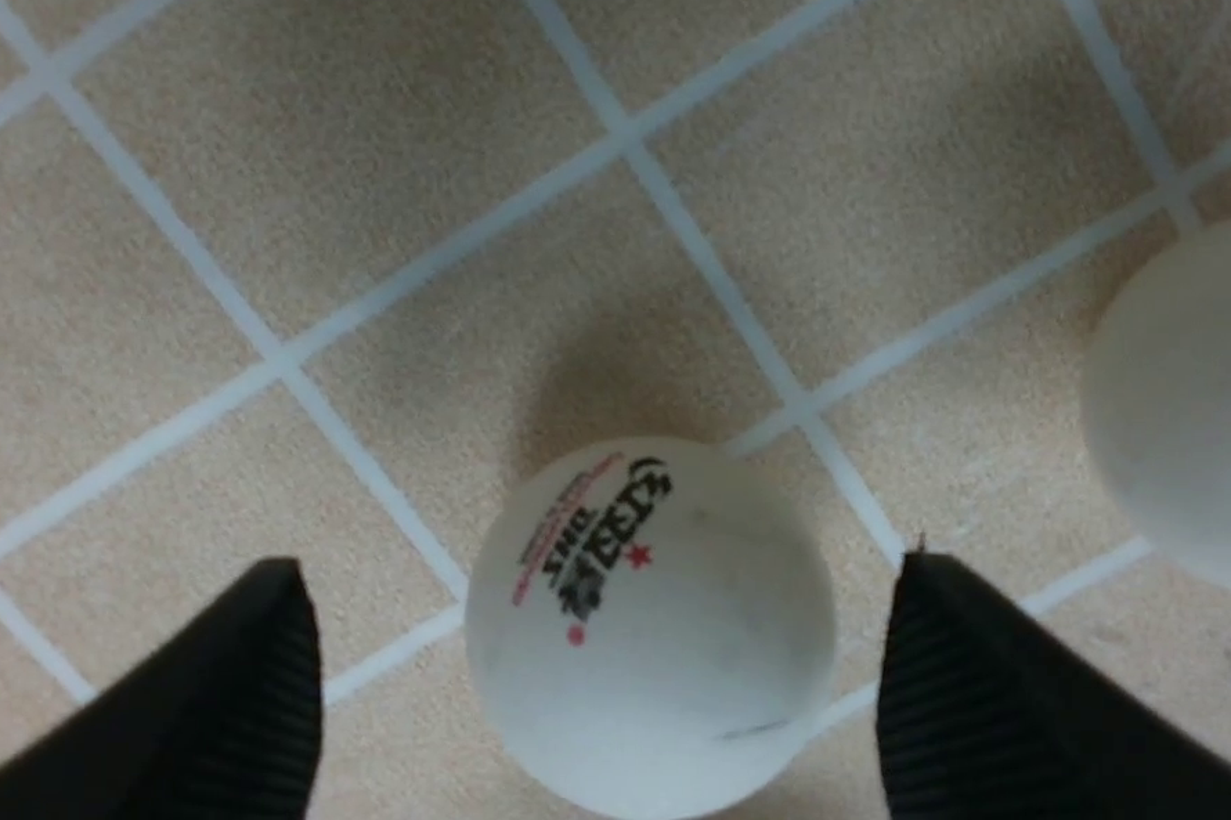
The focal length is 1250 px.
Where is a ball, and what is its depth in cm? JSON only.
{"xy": [648, 589], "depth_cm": 11.7}
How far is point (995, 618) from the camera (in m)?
0.100
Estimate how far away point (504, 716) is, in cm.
12.4
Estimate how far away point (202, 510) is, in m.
0.151
